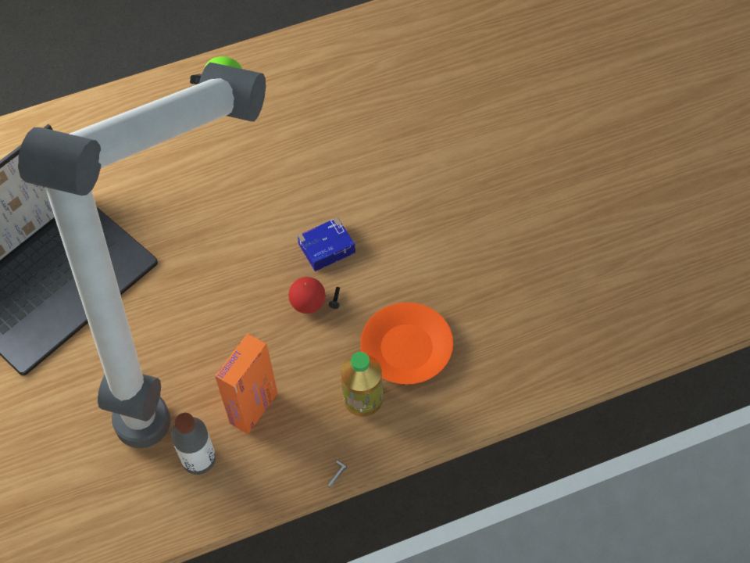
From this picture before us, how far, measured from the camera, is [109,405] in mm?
1972

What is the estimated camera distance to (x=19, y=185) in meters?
2.192

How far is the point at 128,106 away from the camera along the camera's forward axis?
2454 millimetres

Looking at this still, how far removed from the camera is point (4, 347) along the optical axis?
2.165m

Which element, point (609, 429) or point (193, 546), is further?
point (609, 429)

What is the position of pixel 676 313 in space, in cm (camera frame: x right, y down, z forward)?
(53.3, 5.6, 217.5)

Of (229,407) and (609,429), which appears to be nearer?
(229,407)

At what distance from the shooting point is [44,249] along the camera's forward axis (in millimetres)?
2269

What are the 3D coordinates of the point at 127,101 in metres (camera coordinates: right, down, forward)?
(-0.494, -0.360, 2.461)

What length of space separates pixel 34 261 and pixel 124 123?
732mm

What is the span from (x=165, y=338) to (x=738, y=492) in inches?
40.10

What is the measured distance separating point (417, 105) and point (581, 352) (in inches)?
24.40

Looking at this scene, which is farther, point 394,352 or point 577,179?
point 577,179

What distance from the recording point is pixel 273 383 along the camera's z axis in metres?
2.073

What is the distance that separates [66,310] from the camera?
2200mm

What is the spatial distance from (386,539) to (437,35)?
1061 millimetres

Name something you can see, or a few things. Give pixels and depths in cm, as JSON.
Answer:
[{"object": "laptop", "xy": [46, 271], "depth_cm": 224.3}, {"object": "hex key", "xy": [337, 473], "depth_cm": 203.1}]

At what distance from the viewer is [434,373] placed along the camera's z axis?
210.5 centimetres
